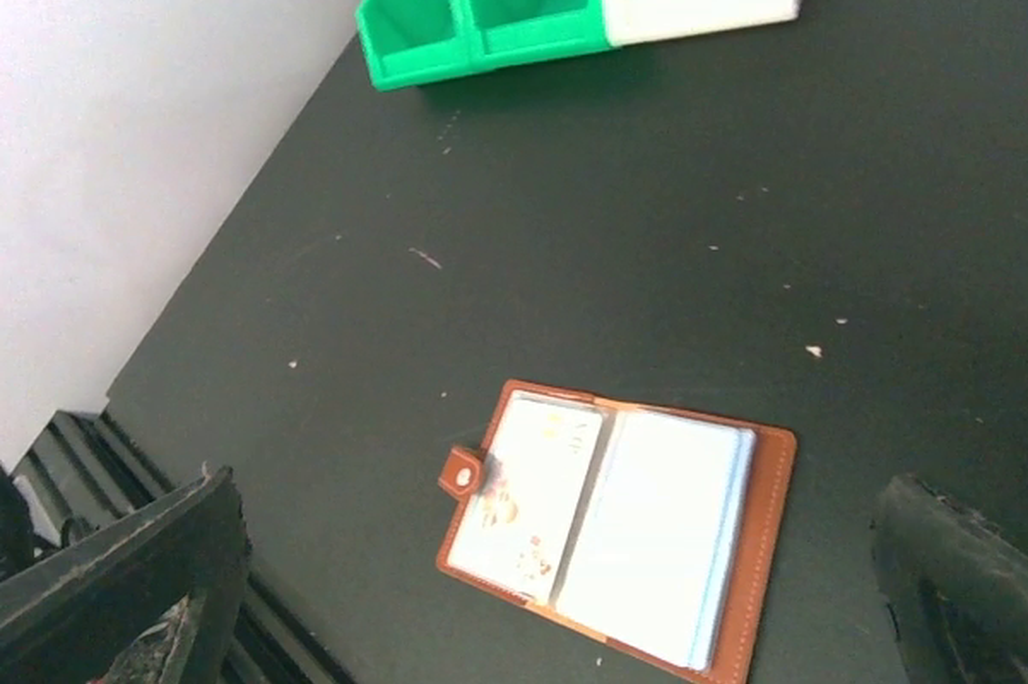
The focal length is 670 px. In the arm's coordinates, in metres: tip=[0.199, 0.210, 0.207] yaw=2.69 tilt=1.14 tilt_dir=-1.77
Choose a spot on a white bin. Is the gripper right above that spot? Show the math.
White bin: pixel (712, 2)
Going straight down, the gripper lands at: (833, 656)
Gap right in the picture ≈ 0.019 m (measured parallel to the ground, though from here the point appears left of the landing spot)
Gap up in the picture ≈ 0.334 m
Picture right, in the arm's axes = (cos(yaw), sin(yaw)) = (cos(2.69), sin(2.69)) = (-0.900, 0.436)
Picture up, in the arm's axes = (-sin(yaw), cos(yaw)) = (-0.436, -0.900)
Move = gap right × picture right + gap up × picture up = 0.019 × (-0.900, 0.436) + 0.334 × (-0.436, -0.900) = (-0.163, -0.292) m
Target = tip + move = (0.199, 0.210) + (-0.163, -0.292) = (0.036, -0.082) m
Distance to move = √((-0.163)² + (-0.292)²) = 0.334 m
Lined up (within 0.02 m)? 0.334 ≥ 0.02, so no
